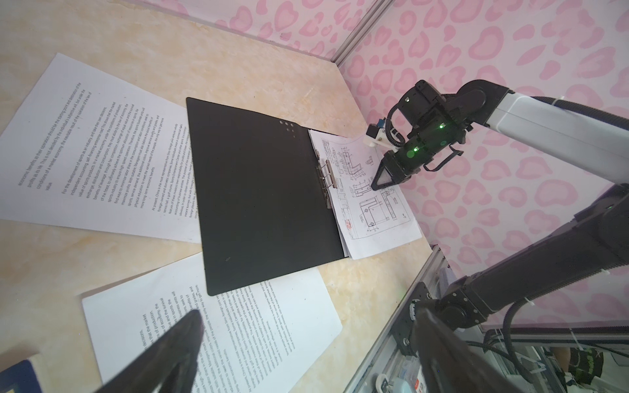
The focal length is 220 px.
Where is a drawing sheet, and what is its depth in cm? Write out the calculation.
Position in the image: (376, 221)
Opposite edges: (347, 138), (387, 249)
Apparent size = √((387 − 347)² + (249 − 138)²) = 118 px
True size ≈ 30.9 cm
Depth = focal length × true size ÷ apparent size = 220 × 30.9 ÷ 118 = 57.6 cm
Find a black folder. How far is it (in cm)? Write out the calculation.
Position in the image: (269, 230)
Opposite edges: (257, 112), (276, 277)
Apparent size = √((276 − 257)² + (277 − 112)²) = 166 px
True size ≈ 30.9 cm
Depth = focal length × true size ÷ apparent size = 220 × 30.9 ÷ 166 = 41.0 cm
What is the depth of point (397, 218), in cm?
64.5
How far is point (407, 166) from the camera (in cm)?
48.2
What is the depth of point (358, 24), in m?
0.742
